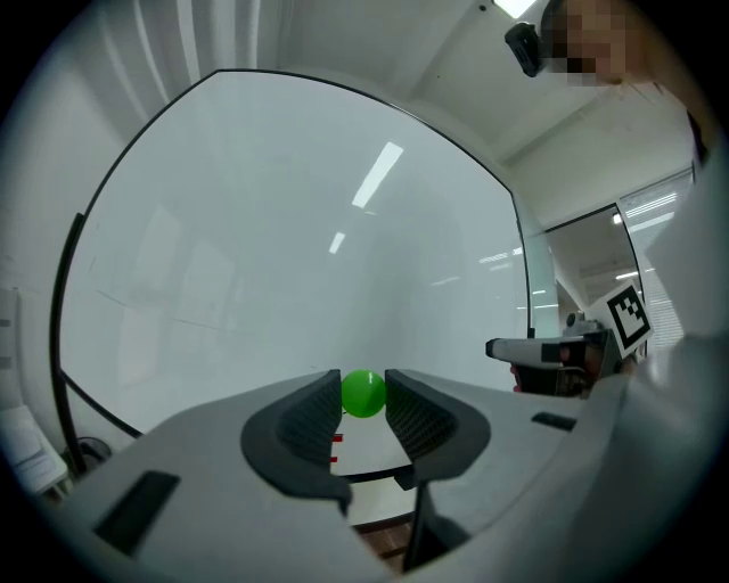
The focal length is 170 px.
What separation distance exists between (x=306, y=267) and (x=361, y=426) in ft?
0.82

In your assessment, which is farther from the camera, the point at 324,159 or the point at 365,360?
the point at 324,159

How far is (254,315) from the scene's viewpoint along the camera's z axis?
0.20m

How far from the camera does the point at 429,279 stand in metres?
0.30

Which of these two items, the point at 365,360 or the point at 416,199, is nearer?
the point at 365,360

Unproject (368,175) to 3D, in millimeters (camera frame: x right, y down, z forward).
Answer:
(10, -213, 293)

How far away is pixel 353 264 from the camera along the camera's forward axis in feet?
0.84

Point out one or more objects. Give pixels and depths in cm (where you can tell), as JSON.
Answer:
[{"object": "big whiteboard", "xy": [284, 229], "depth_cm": 22.8}, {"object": "small green magnet", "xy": [362, 394]}]

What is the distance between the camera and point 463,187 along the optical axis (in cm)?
40.4

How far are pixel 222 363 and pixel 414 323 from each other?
0.937ft

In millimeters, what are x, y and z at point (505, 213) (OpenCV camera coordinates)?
(507, -267, 486)

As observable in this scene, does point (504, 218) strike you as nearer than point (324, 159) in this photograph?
No

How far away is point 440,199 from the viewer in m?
0.35

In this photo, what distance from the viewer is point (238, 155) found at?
21.5 cm

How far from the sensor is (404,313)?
0.27m

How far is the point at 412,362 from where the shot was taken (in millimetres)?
265

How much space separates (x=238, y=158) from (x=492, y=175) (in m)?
0.82

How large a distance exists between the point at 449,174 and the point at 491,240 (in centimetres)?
21.6
